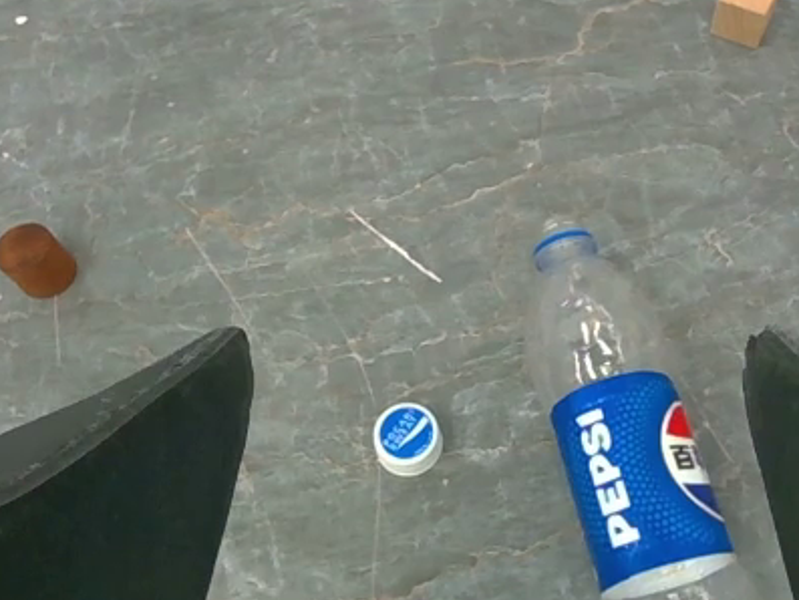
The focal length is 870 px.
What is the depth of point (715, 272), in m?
0.45
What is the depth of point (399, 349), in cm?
42.9
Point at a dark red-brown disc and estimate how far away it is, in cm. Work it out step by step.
Location: (37, 260)
Edges: (6, 231), (65, 291)
Size in pixels = sqrt((65 - 6)^2 + (291 - 231)^2) = 84 px
Actual size ≈ 4.1 cm
Depth = focal length * actual size / size in pixels = 870 * 4.1 / 84 = 42.5 cm
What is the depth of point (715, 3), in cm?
54.8
